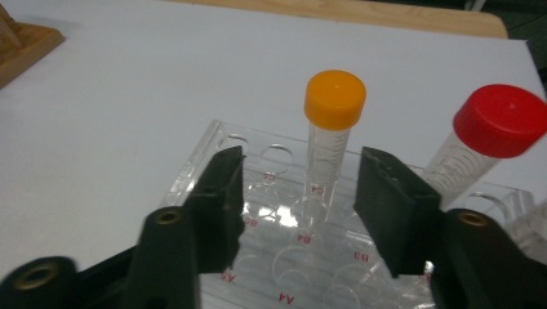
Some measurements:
Shove the orange cap at pixel (x=337, y=90) away from the red cap at pixel (x=499, y=119): does it go right or left in this picture?
Options: left | right
=> left
If a tool must reach the orange cap at pixel (x=337, y=90) from the side not facing the red cap at pixel (x=499, y=119), is that right or left, from the camera's view?
Options: right | left
=> left
